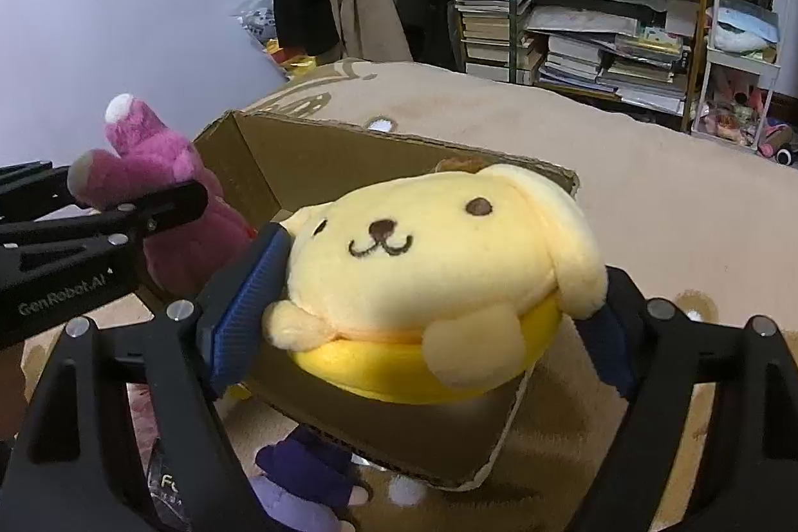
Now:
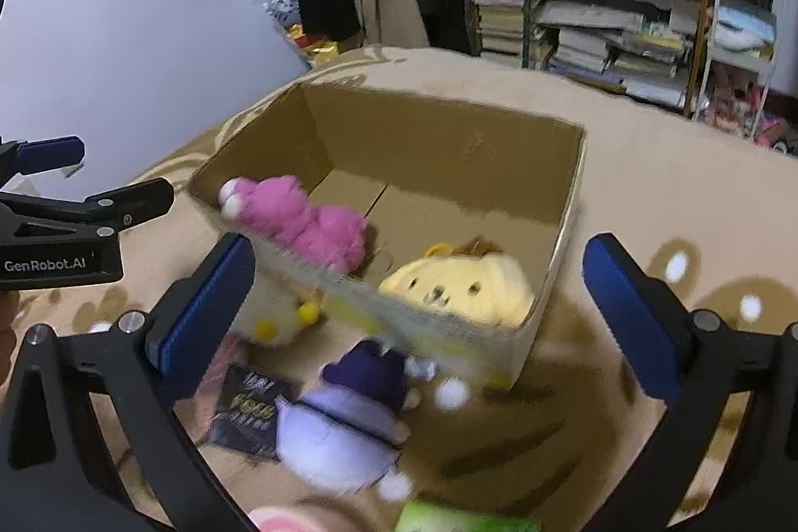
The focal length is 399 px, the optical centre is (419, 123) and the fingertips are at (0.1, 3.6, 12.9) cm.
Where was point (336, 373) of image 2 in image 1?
[271, 461]
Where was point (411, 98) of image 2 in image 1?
[356, 133]
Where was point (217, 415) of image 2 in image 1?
[151, 487]
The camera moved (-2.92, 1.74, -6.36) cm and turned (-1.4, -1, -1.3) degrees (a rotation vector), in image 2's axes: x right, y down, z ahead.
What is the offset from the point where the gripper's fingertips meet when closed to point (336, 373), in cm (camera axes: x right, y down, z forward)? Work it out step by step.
Same point in image 1: (271, 461)
Lens distortion: too large to triangulate
Estimated depth ≈ 21.5 cm
Right of the camera ≈ -5.3 cm
Down from the camera ≈ 16.0 cm
From the fingertips = (right, down, depth) − fingertips = (-5.3, 16.0, 21.5) − (0.1, 3.6, 12.9) = (-5.4, 12.4, 8.6) cm
Is that point where the fingertips would close? no
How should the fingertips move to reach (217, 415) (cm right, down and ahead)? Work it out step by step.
Same point in image 1: (151, 487)
Lens distortion: too large to triangulate
Estimated depth ≈ 17.8 cm
Right of the camera ≈ -12.8 cm
Down from the camera ≈ 18.6 cm
From the fingertips = (right, down, depth) − fingertips = (-12.8, 18.6, 17.8) − (0.1, 3.6, 12.9) = (-12.9, 15.0, 4.9) cm
Is that point where the fingertips would close? no
